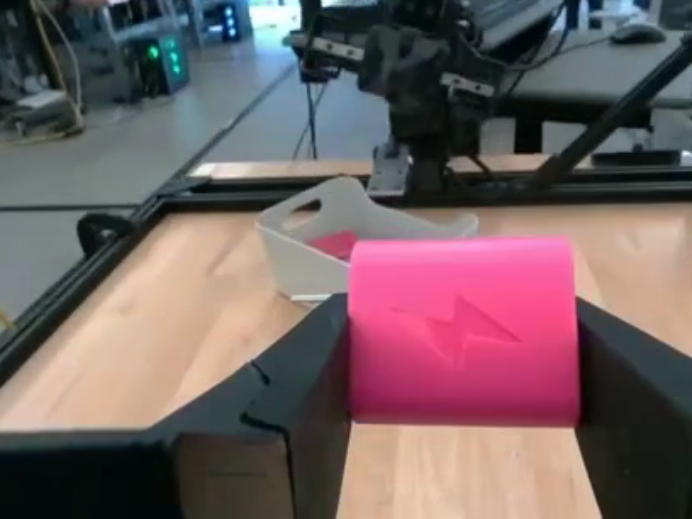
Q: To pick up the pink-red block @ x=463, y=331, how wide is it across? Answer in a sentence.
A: The physical width of the pink-red block @ x=463, y=331 comes out to 3.7 centimetres.
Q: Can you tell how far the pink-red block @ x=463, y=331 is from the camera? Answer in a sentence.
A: Seen from the camera, the pink-red block @ x=463, y=331 lies at a depth of 9.0 centimetres.
